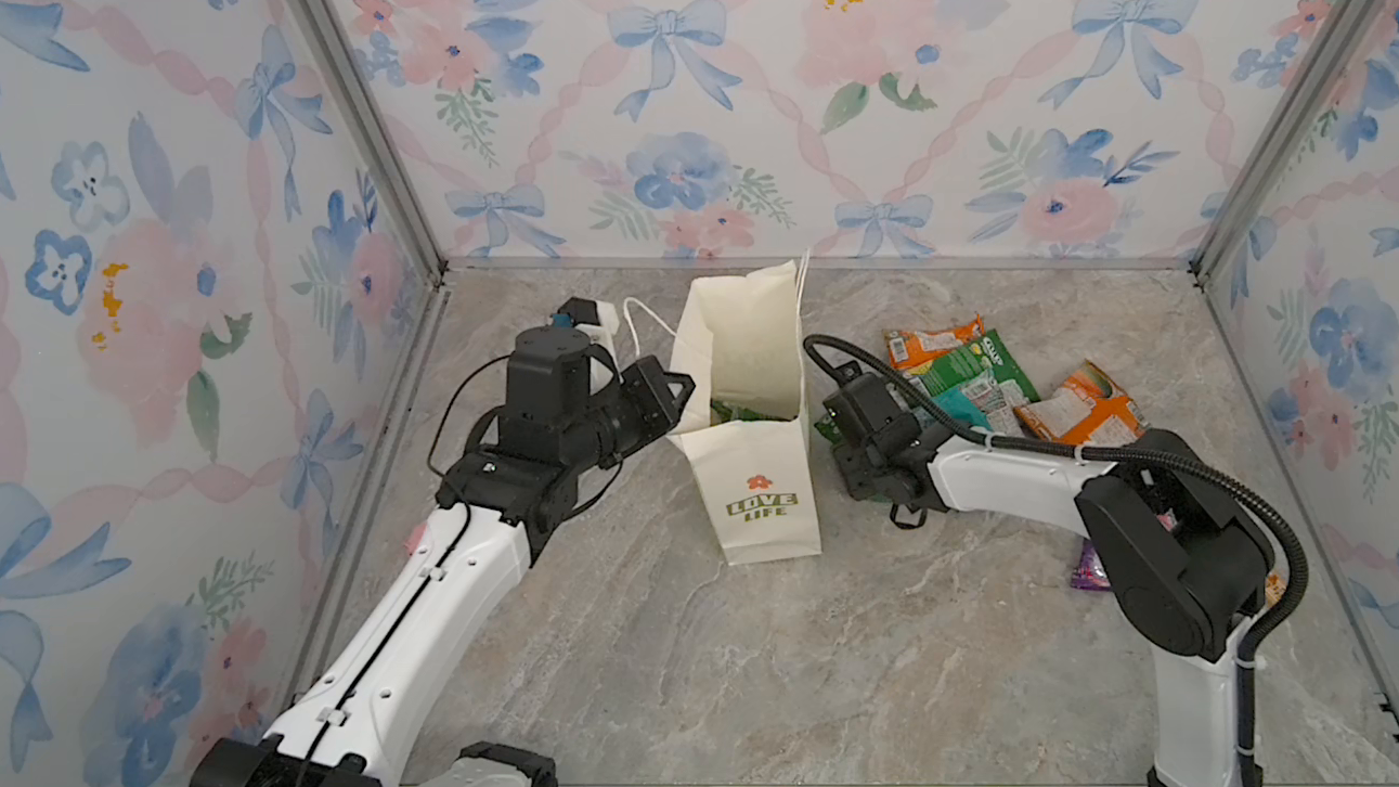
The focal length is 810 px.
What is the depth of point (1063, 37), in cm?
98.9
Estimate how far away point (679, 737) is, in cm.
81.6
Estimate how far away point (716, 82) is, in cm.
104.3
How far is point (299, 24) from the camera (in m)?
0.926
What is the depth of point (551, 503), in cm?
57.6
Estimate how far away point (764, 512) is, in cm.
85.2
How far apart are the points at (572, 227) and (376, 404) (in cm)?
37.4
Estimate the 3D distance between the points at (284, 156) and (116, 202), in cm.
27.6
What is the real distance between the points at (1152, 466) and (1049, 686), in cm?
37.4
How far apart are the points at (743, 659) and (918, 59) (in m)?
0.746
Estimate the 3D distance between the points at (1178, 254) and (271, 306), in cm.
124.3
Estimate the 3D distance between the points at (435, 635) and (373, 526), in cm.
58.7
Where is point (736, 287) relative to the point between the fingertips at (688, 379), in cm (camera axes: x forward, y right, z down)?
6.3, 4.5, -9.6
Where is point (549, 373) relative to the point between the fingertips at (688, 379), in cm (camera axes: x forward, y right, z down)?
-21.9, -7.8, -1.4
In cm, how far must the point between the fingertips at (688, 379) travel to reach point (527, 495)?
26.8
